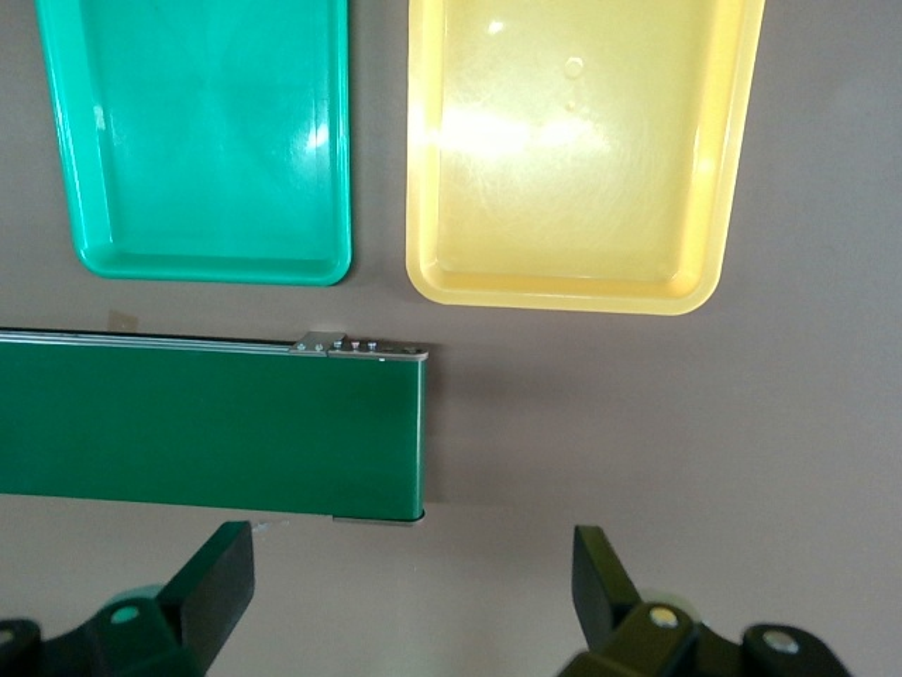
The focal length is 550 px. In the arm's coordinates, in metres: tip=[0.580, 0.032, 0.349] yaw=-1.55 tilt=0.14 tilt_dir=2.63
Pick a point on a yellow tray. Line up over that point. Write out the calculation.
Yellow tray: at (574, 133)
Spot straight below the gripper: (464, 318)
Error right in the picture ~ 0.093 m
Error up in the picture ~ 0.159 m
Picture right, in the arm's axes = (cos(yaw), sin(yaw)) = (cos(-1.55), sin(-1.55)) = (0.021, -1.000)
Picture up, in the arm's axes = (-sin(yaw), cos(yaw)) = (1.000, 0.021)
Move = error right * picture right + error up * picture up = 0.093 * (0.021, -1.000) + 0.159 * (1.000, 0.021) = (0.161, -0.090) m
Goal = tip + move = (0.580, 0.032) + (0.161, -0.090) = (0.741, -0.058) m
Length of the move = sqrt(0.161**2 + (-0.090)**2) = 0.184 m
Lined up before moving (within 0.02 m)? 0.184 >= 0.02, so no
